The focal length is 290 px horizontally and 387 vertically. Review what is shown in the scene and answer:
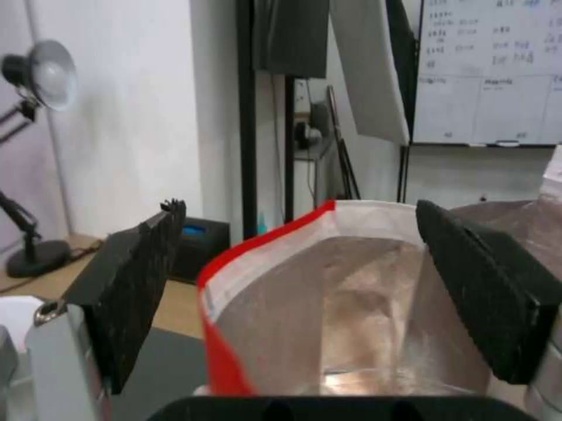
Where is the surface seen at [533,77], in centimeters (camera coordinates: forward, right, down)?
(216.9, 192.7, -77.1)

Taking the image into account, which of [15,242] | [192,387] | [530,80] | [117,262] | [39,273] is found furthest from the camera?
[530,80]

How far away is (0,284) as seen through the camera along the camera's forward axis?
0.752 meters

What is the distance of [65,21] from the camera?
82.0cm

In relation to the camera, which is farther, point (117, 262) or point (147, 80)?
point (147, 80)

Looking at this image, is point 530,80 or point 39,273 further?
point 530,80

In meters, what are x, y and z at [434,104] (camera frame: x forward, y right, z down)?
(2.391, 1.282, -0.672)

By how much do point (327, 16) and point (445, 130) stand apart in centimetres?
153.3

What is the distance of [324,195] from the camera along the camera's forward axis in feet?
7.411

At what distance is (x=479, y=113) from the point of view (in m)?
2.307

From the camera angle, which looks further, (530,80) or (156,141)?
(530,80)

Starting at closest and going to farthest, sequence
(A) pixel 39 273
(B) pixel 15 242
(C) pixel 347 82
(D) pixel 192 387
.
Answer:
(D) pixel 192 387 < (A) pixel 39 273 < (B) pixel 15 242 < (C) pixel 347 82

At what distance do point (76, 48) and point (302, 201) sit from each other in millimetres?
1337

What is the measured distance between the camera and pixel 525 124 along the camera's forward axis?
2240mm

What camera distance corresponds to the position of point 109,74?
0.823 m

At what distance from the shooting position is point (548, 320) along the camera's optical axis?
71 mm

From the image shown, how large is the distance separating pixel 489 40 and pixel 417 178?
3.149 ft

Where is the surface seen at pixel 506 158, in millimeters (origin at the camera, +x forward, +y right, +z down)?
(2418, 1919, -339)

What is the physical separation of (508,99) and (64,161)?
2.889 metres

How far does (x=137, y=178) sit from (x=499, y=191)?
286.5 cm

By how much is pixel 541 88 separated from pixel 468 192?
30.42 inches

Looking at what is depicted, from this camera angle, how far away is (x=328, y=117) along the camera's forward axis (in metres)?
2.592

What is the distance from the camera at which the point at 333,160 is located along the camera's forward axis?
2.646 m
